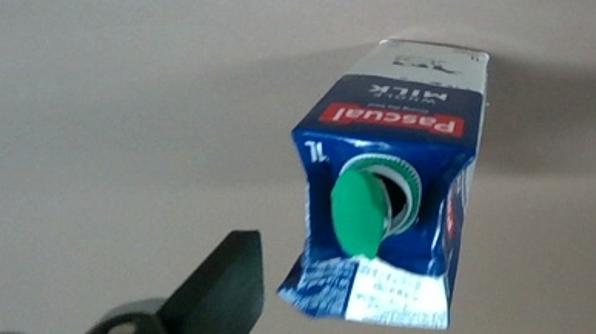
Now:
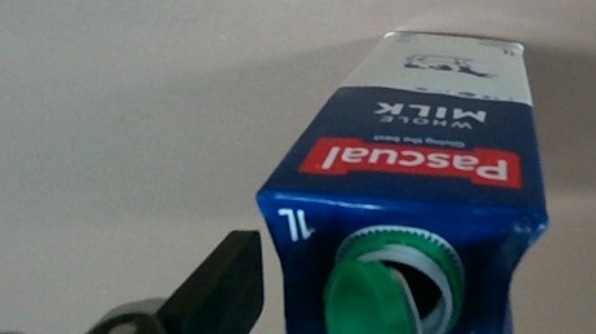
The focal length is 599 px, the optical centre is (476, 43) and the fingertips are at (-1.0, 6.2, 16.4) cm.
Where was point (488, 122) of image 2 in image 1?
[448, 100]
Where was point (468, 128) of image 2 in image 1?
[433, 103]
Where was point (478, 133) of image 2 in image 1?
[439, 106]
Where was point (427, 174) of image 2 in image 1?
[401, 126]
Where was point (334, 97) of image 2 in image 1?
[341, 80]
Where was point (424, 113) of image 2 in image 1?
[403, 92]
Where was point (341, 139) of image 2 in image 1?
[346, 104]
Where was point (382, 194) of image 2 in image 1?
[371, 135]
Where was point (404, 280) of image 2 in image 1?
[383, 184]
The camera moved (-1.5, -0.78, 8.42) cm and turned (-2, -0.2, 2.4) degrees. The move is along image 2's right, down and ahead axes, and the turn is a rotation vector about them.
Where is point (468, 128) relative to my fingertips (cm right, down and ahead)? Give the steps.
In image 1: (433, 103)
Lens distortion: small
Without the rotation = (433, 103) rotated by (2, 0.2, -2.4) degrees = (437, 84)
Disparity in y = 84 - 128 = -44 px
Pixels from centre = 84 - 43 = 41 px
Depth = (focal length * move down - pixels from centre * move ahead) / disparity = (599 * (-0.78) - 41 * 8.42) / (-44) = (-467.22 - 345.22) / (-44) = -812.44 / (-44) = 18.5 cm
Right of the camera = (x - centre x) * depth / focal length = (468 - 476) * 18.5 / 599 = -0.2 cm
Down from the camera = (y - centre y) * depth / focal length = (128 - 43) * 18.5 / 599 = 2.6 cm
From the fingertips = (right, down, depth) - fingertips = (-0.2, 2.6, 18.5) - (-1.0, 6.2, 16.4) = (0.8, -3.6, 2.1) cm
Would the fingertips close on that exact spot? no
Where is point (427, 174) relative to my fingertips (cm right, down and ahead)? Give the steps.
In image 1: (401, 126)
Lens distortion: small
Without the rotation = (401, 126) rotated by (2, 0.2, -2.4) degrees = (407, 108)
Disparity in y = 108 - 174 = -66 px
Pixels from centre = 108 - 43 = 65 px
Depth = (focal length * move down - pixels from centre * move ahead) / disparity = (599 * (-0.78) - 65 * 8.42) / (-66) = (-467.22 - 547.3) / (-66) = -1014.52 / (-66) = 15.4 cm
Right of the camera = (x - centre x) * depth / focal length = (427 - 476) * 15.4 / 599 = -1.3 cm
Down from the camera = (y - centre y) * depth / focal length = (174 - 43) * 15.4 / 599 = 3.4 cm
From the fingertips = (right, down, depth) - fingertips = (-1.3, 3.4, 15.4) - (-1.0, 6.2, 16.4) = (-0.3, -2.8, -1.0) cm
Would the fingertips close on that exact spot? no
